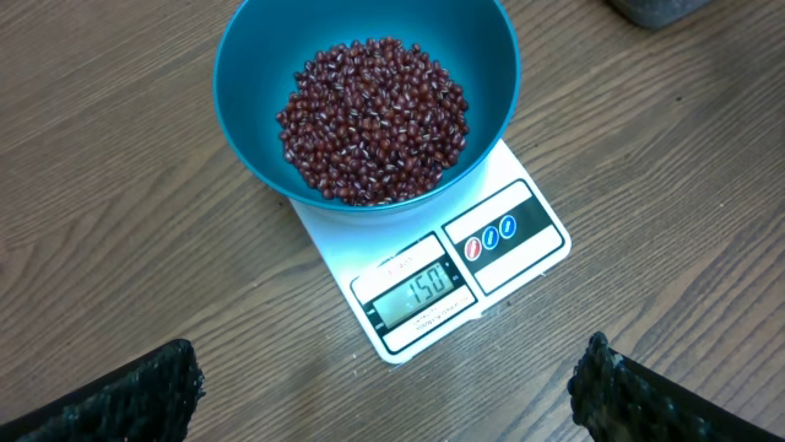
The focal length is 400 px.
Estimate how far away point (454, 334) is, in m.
0.273
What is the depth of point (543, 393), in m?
0.260
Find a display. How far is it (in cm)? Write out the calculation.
Pixel: (418, 292)
Opposite edges: (381, 315), (446, 274)
Apparent span = √((446 − 381)² + (315 − 274)²) = 77 px
Real span ≈ 5.1 cm
Distance from the camera = focal length × real span / apparent span = 400 × 5.1 / 77 = 26.5 cm
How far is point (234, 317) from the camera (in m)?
0.282
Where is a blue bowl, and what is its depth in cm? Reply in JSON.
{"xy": [279, 31], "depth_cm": 25.4}
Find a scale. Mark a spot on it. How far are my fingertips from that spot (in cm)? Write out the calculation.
Where the fingertips would meet: at (390, 363), depth ≈ 9.5 cm
Scale: at (429, 262), depth ≈ 26.8 cm
Ahead = object depth − fingertip depth = 26.8 − 9.5 = 17.3 cm
Right of the fingertips ≈ 2.5 cm
Down from the fingertips ≈ -0.7 cm
Straight-line distance = √(ahead² + right² + down²) = √(17.3² + 2.5² + (-0.7)²) = 17.5 cm
